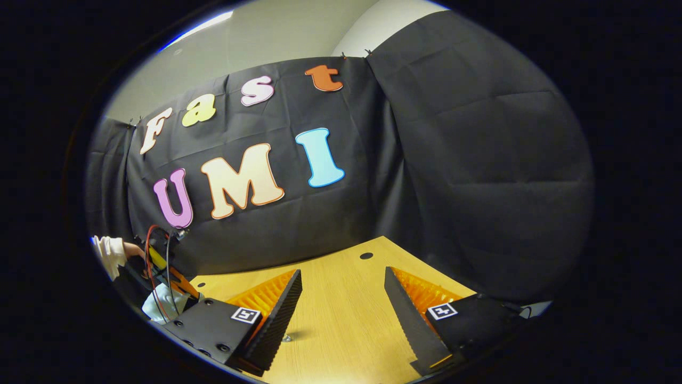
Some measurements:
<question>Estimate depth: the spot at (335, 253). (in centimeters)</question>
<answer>75.1</answer>
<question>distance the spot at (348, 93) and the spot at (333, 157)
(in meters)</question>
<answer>0.500</answer>
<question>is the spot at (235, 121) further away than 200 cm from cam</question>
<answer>No.</answer>
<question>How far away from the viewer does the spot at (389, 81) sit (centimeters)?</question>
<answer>77.3</answer>
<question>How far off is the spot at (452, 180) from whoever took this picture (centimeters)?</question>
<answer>62.1</answer>
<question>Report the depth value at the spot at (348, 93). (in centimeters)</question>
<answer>82.1</answer>
